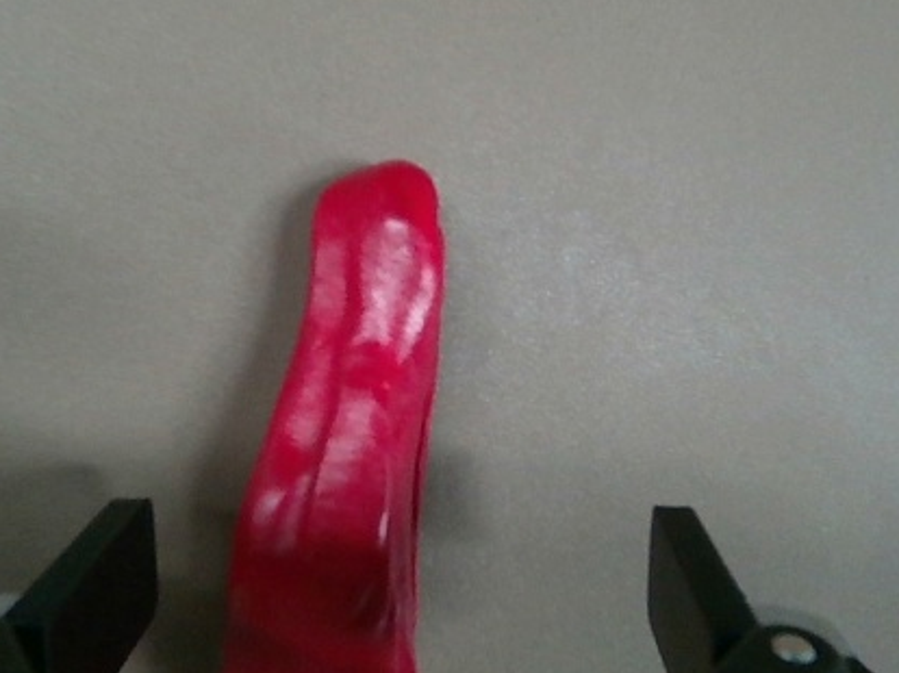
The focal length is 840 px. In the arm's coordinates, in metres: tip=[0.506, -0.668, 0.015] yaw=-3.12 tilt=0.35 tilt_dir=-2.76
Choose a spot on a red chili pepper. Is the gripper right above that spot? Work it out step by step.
Red chili pepper: pixel (322, 585)
Where the gripper would land: (403, 555)
Gap right in the image: about -0.018 m
Gap up in the image: about 0.000 m
Image right, in the arm's axes = (cos(yaw), sin(yaw)) = (cos(-3.12), sin(-3.12)) = (-1.000, -0.022)
Image up, in the arm's axes = (-sin(yaw), cos(yaw)) = (0.022, -1.000)
Move = gap right * image right + gap up * image up = -0.018 * (-1.000, -0.022) + 0.000 * (0.022, -1.000) = (0.018, 0.000) m
Target = tip + move = (0.506, -0.668) + (0.018, 0.000) = (0.524, -0.668) m
Distance to move = sqrt(0.018^2 + 0.000^2) = 0.018 m
Lined up (within 0.02 m)? 0.018 < 0.02, so yes
